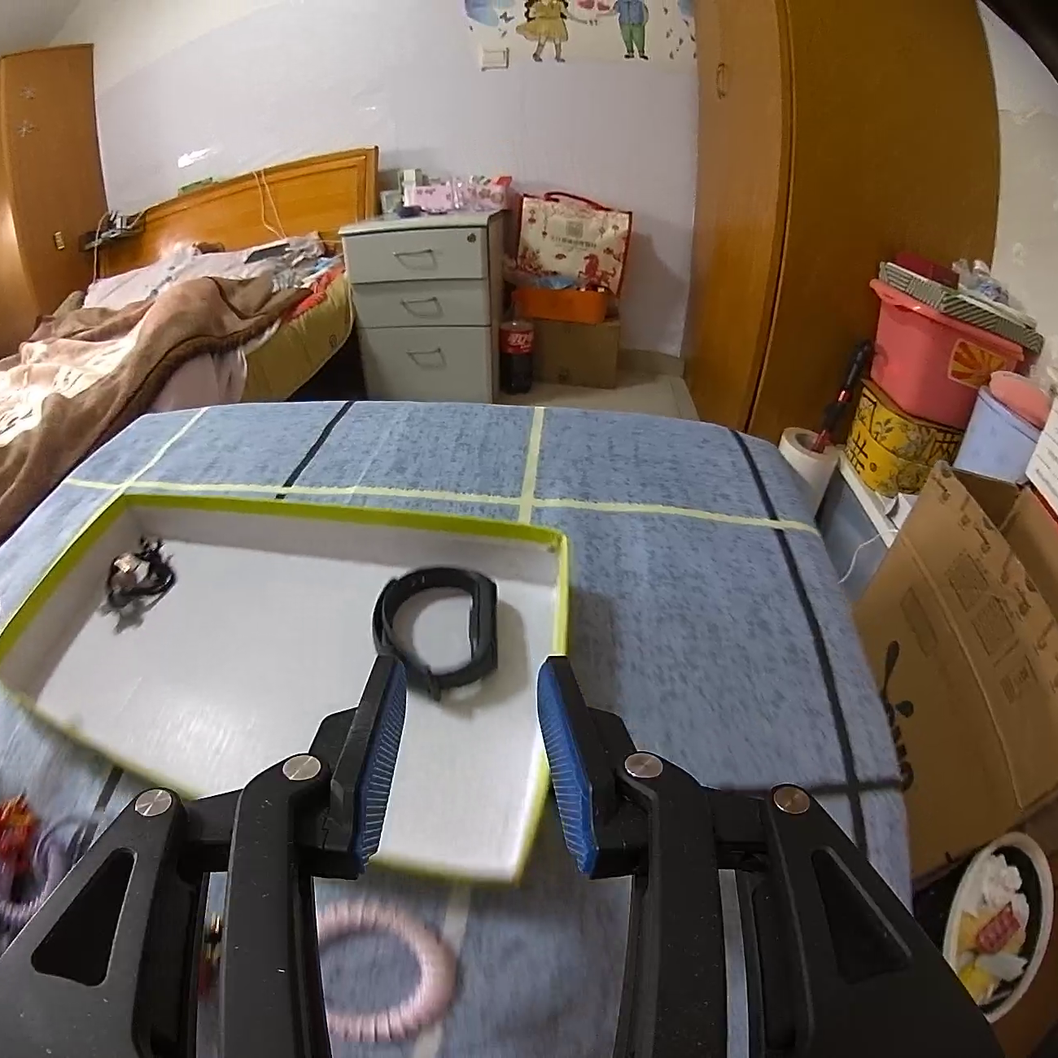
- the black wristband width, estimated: 5.1 cm
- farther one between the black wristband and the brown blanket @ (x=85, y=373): the brown blanket
